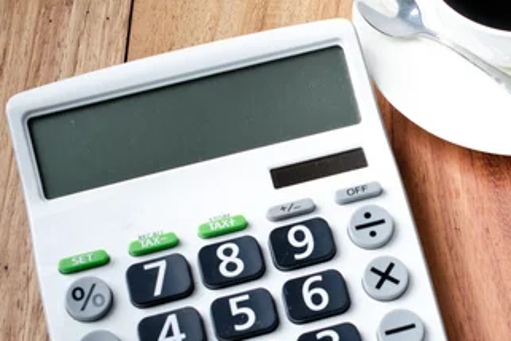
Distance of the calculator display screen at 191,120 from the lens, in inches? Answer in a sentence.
Seen from the camera, the calculator display screen at 191,120 lies at a depth of 21.6 in.

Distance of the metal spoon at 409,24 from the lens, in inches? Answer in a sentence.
Seen from the camera, the metal spoon at 409,24 lies at a depth of 22.3 in.

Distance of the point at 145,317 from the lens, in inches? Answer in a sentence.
Seen from the camera, the point at 145,317 lies at a depth of 20.6 in.

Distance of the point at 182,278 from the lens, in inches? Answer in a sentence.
Seen from the camera, the point at 182,278 lies at a depth of 20.7 in.

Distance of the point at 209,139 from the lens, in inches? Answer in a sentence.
Seen from the camera, the point at 209,139 lies at a depth of 21.6 in.

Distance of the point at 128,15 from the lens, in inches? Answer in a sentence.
Seen from the camera, the point at 128,15 lies at a depth of 23.4 in.

